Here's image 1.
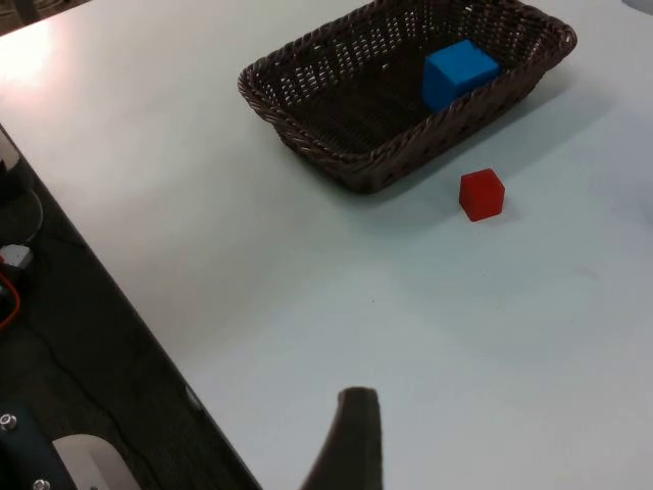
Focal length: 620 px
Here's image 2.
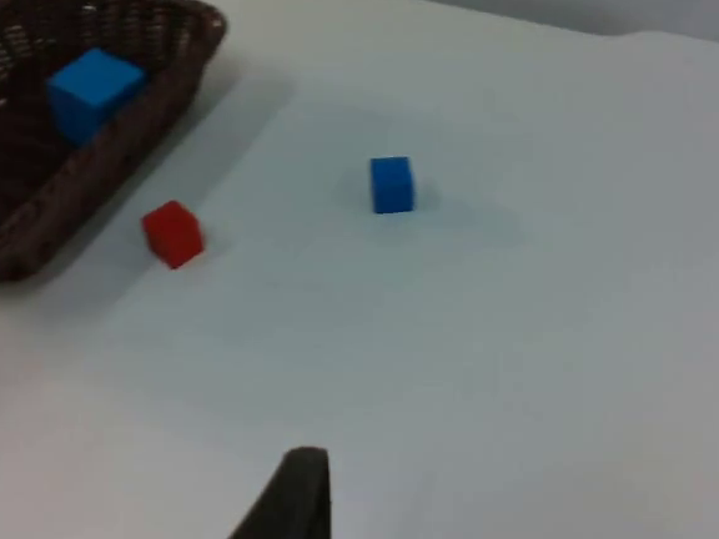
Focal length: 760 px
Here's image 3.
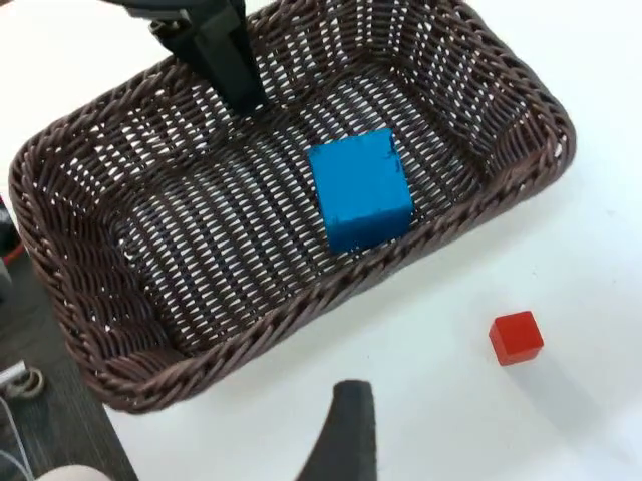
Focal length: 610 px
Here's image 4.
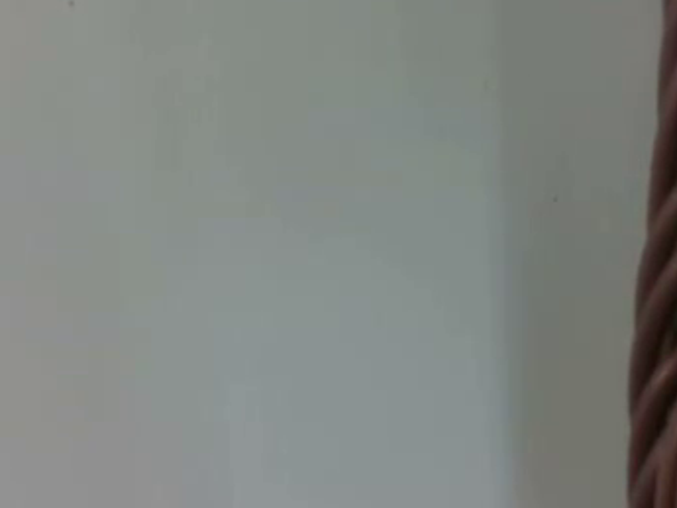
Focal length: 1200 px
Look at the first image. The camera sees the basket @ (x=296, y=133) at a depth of 53.0 cm.
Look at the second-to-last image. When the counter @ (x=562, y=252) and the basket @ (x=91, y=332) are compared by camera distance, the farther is the counter.
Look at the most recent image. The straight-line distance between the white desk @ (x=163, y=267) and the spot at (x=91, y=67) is 4.3 cm.
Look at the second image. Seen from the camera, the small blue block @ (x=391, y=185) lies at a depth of 53.5 cm.
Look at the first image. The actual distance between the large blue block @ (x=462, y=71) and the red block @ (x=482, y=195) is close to 12.9 cm.
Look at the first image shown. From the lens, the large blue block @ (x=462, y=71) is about 56.9 cm away.
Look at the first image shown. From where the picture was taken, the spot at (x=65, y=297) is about 150.9 cm away.
